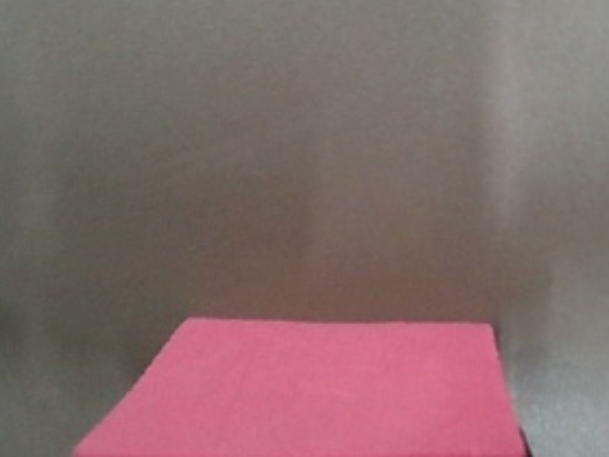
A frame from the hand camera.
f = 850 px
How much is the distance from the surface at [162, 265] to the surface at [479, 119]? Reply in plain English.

I get 6.8 centimeters.

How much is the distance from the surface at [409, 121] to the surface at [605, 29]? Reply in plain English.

I get 4.0 centimeters.

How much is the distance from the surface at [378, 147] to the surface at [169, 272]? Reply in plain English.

I get 4.8 centimeters.

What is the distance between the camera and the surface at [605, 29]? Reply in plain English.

15.0 centimeters.

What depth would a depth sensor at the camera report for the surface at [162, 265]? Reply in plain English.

Approximately 17.0 centimeters.

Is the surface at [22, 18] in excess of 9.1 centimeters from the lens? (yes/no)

Yes.

